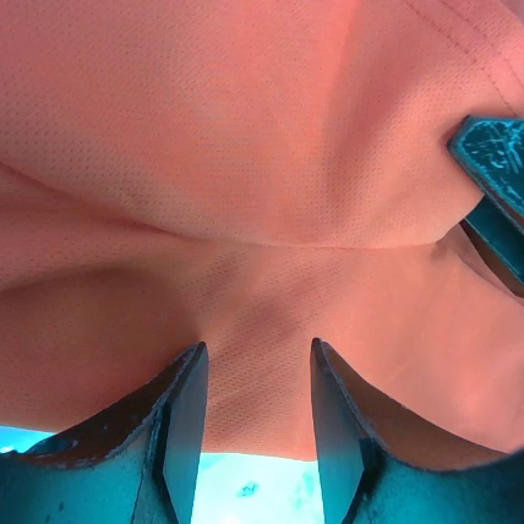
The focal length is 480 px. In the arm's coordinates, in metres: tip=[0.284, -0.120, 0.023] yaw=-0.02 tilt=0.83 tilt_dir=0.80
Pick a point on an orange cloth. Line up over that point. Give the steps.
Orange cloth: pixel (109, 184)
Where the gripper would land: (242, 347)
Gap right in the picture ≈ -0.041 m
Gap up in the picture ≈ 0.054 m
Picture right, in the arm's axes = (cos(yaw), sin(yaw)) = (cos(-0.02), sin(-0.02)) = (1.000, -0.020)
Picture up, in the arm's axes = (-sin(yaw), cos(yaw)) = (0.020, 1.000)
Move = gap right · picture right + gap up · picture up = -0.041 · (1.000, -0.020) + 0.054 · (0.020, 1.000) = (-0.040, 0.055) m
Target = tip + move = (0.284, -0.120) + (-0.040, 0.055) = (0.244, -0.065) m
Distance to move = √((-0.040)² + 0.055²) = 0.068 m
Lined up already (within 0.02 m)? 0.068 ≥ 0.02, so no
